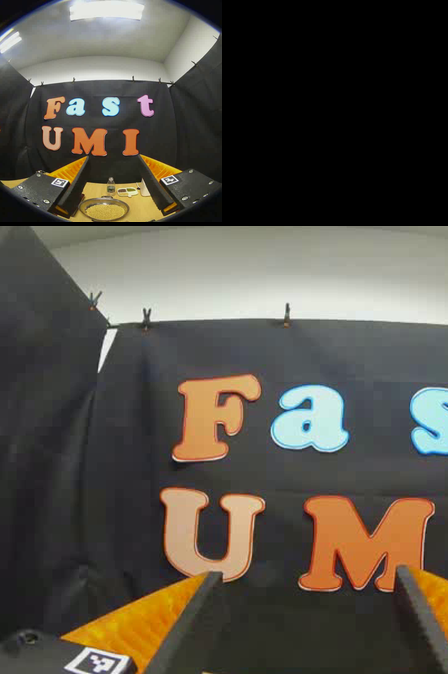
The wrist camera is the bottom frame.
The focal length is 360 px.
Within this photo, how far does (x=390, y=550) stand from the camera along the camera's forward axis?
0.67 metres

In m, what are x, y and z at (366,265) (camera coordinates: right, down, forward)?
(0.637, -0.982, 1.358)

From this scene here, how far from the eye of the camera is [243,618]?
0.73 m

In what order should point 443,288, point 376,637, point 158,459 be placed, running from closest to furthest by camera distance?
point 376,637, point 158,459, point 443,288

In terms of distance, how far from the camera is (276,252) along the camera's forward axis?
1.45 metres

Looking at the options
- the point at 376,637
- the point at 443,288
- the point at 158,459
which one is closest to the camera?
the point at 376,637

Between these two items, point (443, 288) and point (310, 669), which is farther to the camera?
point (443, 288)

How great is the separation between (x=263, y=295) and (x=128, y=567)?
1320 millimetres

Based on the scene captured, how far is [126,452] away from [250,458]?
1.014 feet

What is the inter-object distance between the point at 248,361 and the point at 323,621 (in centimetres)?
70.7

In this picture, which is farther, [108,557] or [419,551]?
[108,557]

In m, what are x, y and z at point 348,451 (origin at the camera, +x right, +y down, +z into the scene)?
(0.266, 0.007, 0.735)

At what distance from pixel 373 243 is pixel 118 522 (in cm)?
174.0

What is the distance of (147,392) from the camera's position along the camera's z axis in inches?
34.24

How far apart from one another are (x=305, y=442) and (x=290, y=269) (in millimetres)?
1137

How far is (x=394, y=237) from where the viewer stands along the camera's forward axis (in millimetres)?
1343

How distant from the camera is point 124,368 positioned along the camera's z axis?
2.885 feet

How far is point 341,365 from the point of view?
761 mm

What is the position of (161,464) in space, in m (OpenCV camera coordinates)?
(-0.149, 0.042, 0.846)

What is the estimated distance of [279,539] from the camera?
2.446ft

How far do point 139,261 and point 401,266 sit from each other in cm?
134.5

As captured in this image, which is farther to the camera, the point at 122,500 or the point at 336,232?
the point at 336,232

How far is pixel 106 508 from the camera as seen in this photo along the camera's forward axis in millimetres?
854
